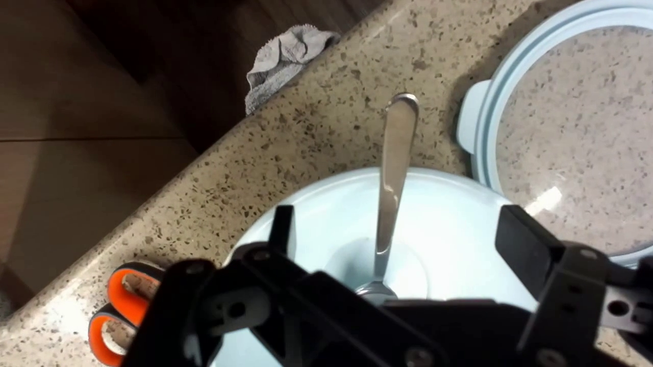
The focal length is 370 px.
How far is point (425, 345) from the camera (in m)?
0.07
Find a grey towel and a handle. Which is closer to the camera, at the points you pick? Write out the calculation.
Grey towel: pixel (284, 56), depth ~ 32.9 cm
Handle: pixel (475, 96), depth ~ 23.3 cm
Depths: 23.3 < 32.9
Closer: handle
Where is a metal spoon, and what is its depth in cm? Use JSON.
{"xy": [398, 162], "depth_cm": 15.4}
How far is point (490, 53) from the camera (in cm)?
24.2
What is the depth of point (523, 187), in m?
0.25
